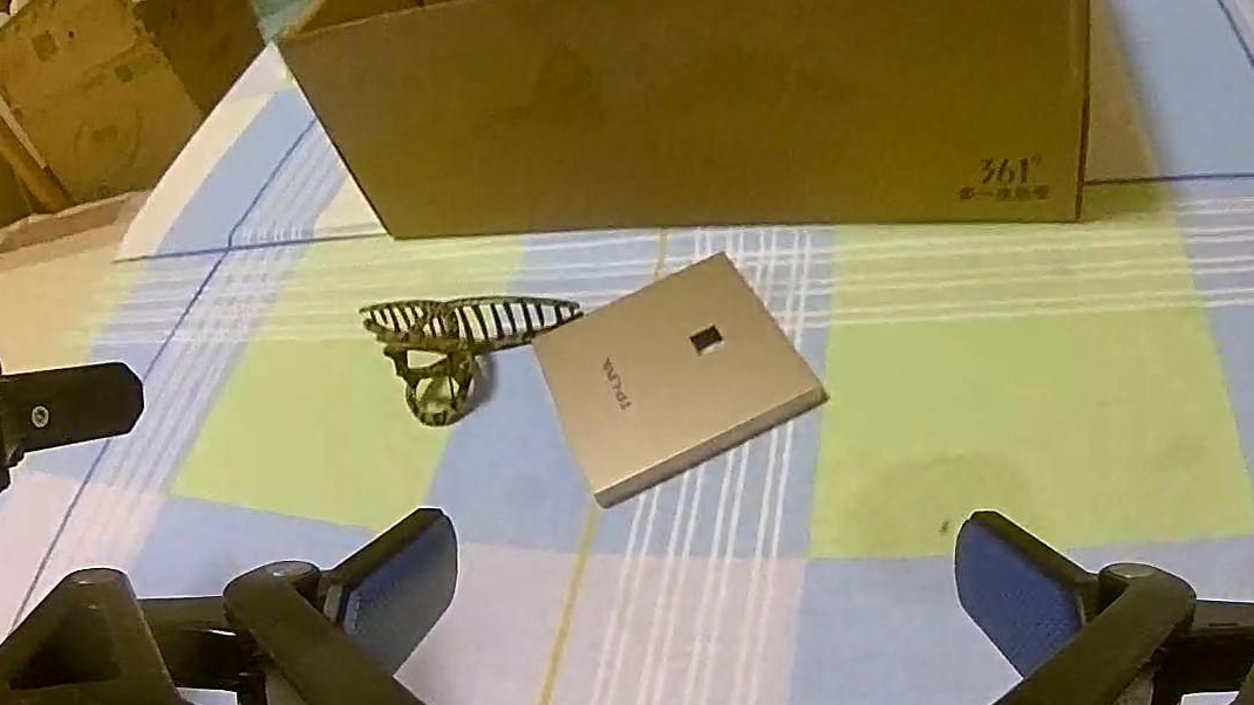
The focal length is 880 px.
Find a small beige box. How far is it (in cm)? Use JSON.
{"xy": [666, 377], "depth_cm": 32.3}
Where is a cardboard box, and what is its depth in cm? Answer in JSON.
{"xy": [810, 7], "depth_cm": 28.7}
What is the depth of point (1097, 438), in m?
0.271
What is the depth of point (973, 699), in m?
0.224
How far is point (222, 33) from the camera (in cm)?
117.2
